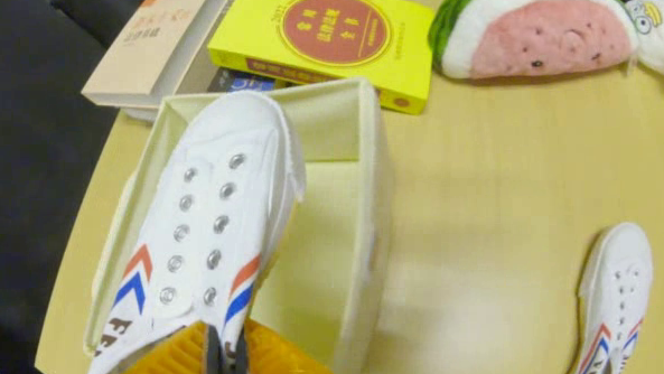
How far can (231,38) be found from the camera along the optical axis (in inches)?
15.07

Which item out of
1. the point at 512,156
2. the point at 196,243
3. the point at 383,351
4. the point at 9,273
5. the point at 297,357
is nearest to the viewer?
the point at 297,357

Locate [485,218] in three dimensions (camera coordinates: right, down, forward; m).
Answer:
(0.159, 0.039, 0.344)

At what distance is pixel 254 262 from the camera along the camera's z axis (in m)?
0.13

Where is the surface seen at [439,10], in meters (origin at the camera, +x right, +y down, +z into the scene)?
(0.149, -0.239, 0.383)

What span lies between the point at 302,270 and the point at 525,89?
363mm

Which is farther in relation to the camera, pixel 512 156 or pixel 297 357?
pixel 512 156

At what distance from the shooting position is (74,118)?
0.72 metres

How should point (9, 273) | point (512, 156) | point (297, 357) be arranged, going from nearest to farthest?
point (297, 357) < point (512, 156) < point (9, 273)

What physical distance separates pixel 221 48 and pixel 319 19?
0.426ft

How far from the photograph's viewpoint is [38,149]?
660 millimetres

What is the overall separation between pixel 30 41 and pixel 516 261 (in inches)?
39.37

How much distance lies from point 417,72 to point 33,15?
2.716 feet

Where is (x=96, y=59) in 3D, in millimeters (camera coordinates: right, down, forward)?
(-574, -370, 711)

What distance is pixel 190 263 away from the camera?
14.3 centimetres

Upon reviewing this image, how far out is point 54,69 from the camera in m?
0.62

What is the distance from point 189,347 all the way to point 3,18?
35.14 inches

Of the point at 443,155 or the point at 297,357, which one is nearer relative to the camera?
the point at 297,357

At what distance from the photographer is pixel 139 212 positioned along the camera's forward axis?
273mm

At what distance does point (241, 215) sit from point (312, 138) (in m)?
0.21

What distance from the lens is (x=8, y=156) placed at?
1.946 ft

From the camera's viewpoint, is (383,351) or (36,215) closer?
(383,351)

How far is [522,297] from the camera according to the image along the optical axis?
299 mm
